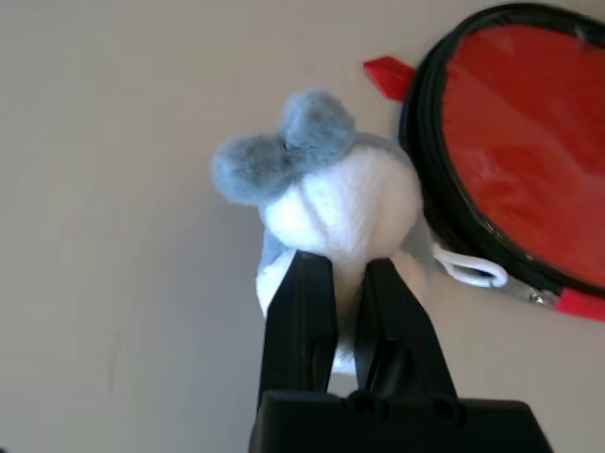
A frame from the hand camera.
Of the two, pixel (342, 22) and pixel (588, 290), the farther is pixel (342, 22).
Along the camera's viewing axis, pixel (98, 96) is 20 cm out.
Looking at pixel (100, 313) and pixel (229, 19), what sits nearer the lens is pixel (100, 313).
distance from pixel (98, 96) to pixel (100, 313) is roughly 12 cm
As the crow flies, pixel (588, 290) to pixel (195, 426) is 19 cm.
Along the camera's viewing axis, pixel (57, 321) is 16 cm out.
